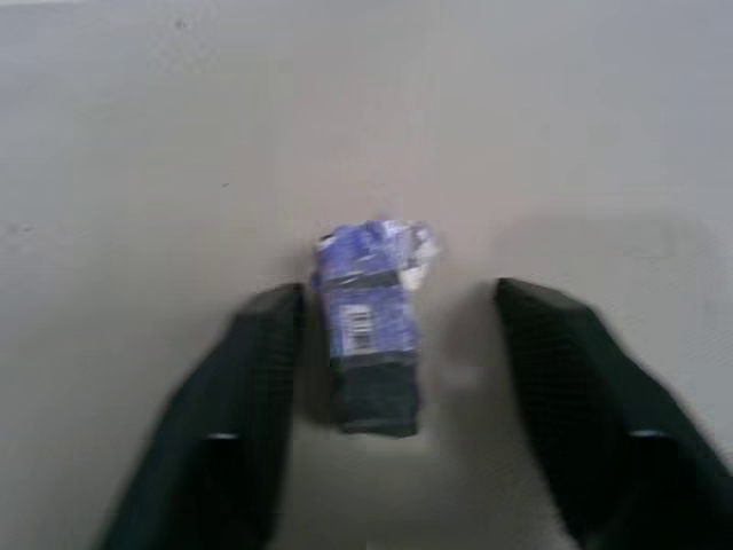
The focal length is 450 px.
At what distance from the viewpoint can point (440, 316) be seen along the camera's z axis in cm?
10.3

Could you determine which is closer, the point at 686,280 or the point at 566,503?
the point at 566,503

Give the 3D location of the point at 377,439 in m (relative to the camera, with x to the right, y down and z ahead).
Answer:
(0.004, 0.034, 0.093)

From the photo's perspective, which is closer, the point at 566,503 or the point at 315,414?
the point at 566,503

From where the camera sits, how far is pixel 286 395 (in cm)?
8.4

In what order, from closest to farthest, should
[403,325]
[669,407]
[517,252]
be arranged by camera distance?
[669,407] < [403,325] < [517,252]

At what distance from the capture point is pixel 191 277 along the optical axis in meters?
0.107

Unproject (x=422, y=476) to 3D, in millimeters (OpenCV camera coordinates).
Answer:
(12, 40, 89)

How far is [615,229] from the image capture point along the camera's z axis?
0.111 meters

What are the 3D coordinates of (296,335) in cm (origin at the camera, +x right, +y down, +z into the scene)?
(-1.3, 1.2, 9.2)

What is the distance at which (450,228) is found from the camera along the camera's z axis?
0.111 m

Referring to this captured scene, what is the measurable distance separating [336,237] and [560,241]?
55 mm

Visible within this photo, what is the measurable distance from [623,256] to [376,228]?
61mm

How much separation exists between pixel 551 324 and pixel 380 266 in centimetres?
3.5

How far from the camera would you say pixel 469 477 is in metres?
0.088

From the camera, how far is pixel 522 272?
0.349ft

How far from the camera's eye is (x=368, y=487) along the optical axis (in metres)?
0.089

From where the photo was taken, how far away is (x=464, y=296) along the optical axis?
0.344ft

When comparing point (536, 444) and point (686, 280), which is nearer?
point (536, 444)

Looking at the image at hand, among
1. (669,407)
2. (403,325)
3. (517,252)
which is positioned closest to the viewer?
(669,407)

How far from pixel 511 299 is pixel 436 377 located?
0.076 feet

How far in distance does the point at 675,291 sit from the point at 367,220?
7.5 centimetres

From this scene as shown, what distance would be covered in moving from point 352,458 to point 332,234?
0.047 meters
